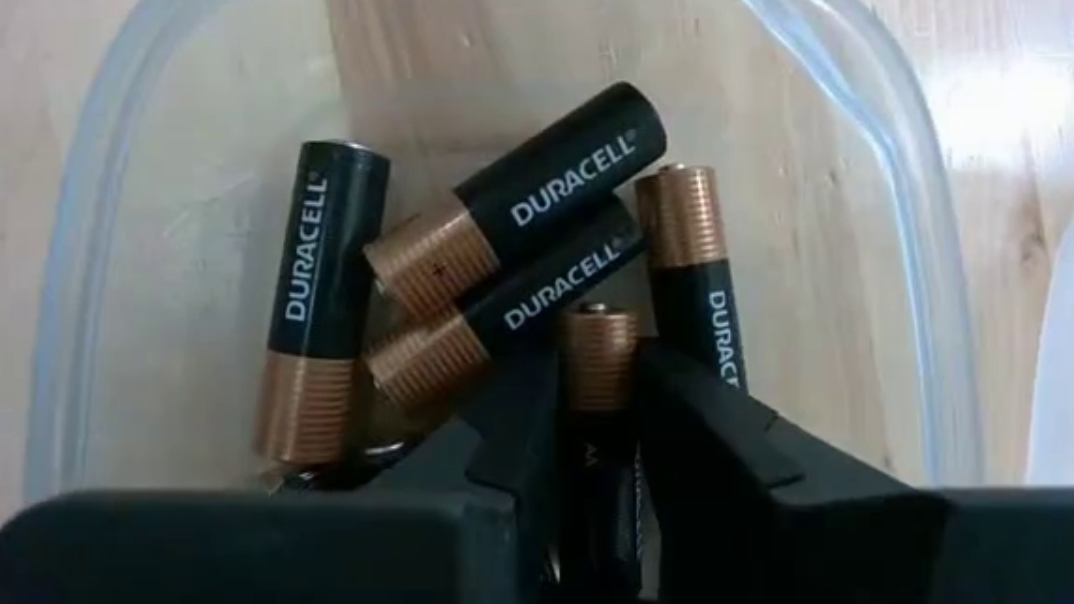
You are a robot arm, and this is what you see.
How long does the battery @ (481, 231) measure from end to end? Use cm. Answer in a sentence. Answer: A ruler laid along the battery @ (481, 231) would read about 5.0 centimetres.
how wide the battery @ (481, 231) is? Use cm. Answer in a sentence. Answer: A grasp on the battery @ (481, 231) requires a jaw opening of about 1.5 centimetres.
